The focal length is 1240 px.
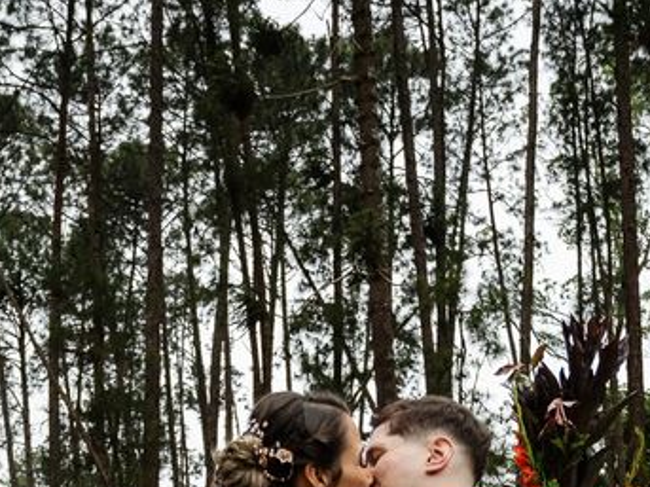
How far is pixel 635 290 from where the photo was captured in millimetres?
14279

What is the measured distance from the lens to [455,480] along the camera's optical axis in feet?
7.59

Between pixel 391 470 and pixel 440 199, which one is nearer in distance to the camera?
pixel 391 470

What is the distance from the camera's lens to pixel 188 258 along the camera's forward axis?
22.4 metres

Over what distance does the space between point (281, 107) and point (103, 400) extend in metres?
6.80

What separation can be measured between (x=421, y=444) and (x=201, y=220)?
21317 millimetres

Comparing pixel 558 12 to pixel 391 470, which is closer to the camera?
pixel 391 470

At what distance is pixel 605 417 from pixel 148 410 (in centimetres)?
923

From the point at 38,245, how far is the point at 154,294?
36.0ft

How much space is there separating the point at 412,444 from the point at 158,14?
13.5 meters

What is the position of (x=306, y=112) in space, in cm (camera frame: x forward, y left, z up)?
(2212, 34, 233)

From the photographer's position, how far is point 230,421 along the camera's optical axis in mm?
22951

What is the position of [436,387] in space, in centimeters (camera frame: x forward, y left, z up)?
(1337, -120, -155)

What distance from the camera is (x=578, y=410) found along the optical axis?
489 cm

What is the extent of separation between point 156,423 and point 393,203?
5557mm

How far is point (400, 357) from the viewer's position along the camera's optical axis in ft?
68.3

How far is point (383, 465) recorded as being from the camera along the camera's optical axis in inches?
93.0

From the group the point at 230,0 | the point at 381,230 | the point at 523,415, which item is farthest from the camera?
the point at 230,0

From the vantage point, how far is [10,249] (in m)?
24.9

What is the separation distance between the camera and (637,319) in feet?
47.0

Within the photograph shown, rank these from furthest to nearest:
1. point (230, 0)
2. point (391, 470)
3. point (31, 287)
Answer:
1. point (31, 287)
2. point (230, 0)
3. point (391, 470)

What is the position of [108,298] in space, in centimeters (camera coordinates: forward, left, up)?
(1655, 290, -74)

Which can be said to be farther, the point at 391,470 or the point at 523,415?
the point at 523,415
